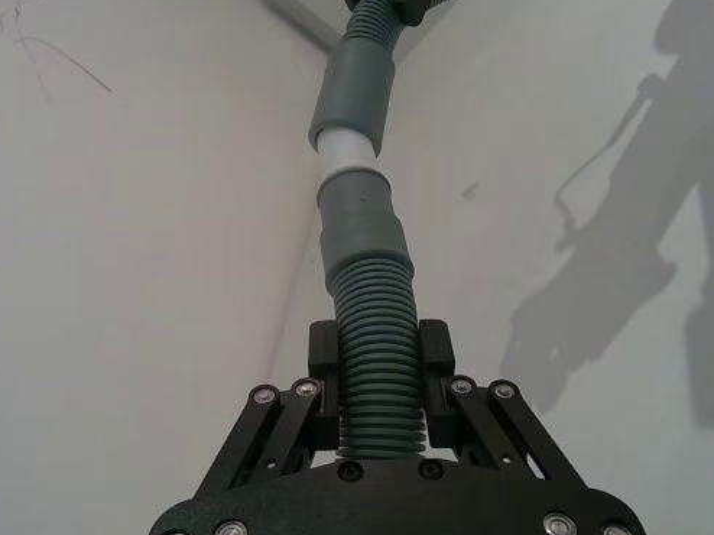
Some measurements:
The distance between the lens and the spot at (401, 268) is sixteen centimetres.
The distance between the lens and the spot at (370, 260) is sixteen centimetres.
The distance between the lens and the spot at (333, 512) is nine centimetres.
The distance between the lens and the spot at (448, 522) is nine centimetres.
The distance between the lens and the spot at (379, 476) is ten centimetres.
